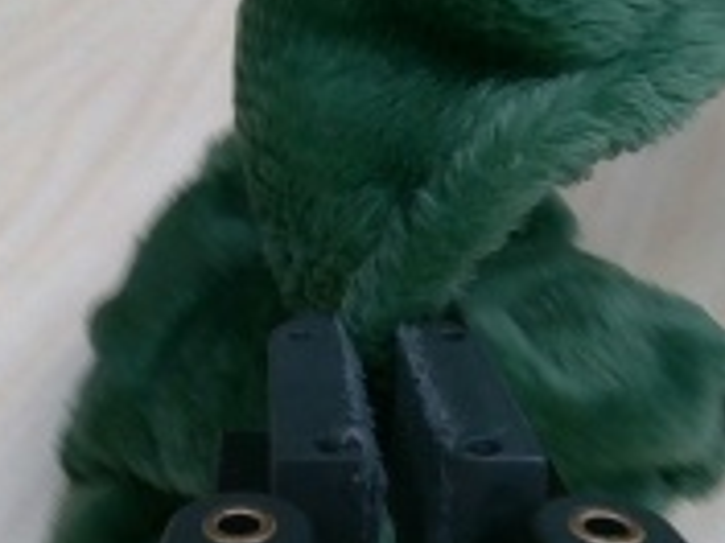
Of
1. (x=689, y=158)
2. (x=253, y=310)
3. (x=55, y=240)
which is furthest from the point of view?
(x=689, y=158)

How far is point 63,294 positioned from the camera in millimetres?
243

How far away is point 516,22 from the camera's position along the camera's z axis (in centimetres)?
9.7

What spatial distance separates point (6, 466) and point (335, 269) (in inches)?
5.18

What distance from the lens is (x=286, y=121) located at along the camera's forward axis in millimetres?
113

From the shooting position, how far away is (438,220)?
10.0 centimetres

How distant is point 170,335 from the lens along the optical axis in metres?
0.155

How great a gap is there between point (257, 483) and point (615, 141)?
2.02 inches

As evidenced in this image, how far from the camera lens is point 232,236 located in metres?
0.152

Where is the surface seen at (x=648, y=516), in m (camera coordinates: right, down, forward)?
(0.023, 0.020, 0.075)

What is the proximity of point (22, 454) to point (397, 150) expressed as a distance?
0.146m

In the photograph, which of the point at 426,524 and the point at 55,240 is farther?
the point at 55,240

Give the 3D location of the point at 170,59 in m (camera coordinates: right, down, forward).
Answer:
(-0.069, -0.075, 0.320)

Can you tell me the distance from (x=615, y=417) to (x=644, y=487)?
0.069ft

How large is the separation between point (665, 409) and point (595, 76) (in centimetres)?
7.7

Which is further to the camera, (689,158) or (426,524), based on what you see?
(689,158)

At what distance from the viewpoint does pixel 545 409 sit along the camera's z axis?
0.490ft

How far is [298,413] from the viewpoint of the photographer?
0.085 meters

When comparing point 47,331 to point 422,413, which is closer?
point 422,413

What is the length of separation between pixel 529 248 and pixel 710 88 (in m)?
0.062

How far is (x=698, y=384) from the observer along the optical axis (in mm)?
160

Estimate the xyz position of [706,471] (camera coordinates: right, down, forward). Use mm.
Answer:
(63, 37, 169)

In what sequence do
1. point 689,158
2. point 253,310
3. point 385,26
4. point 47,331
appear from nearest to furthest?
point 385,26
point 253,310
point 47,331
point 689,158
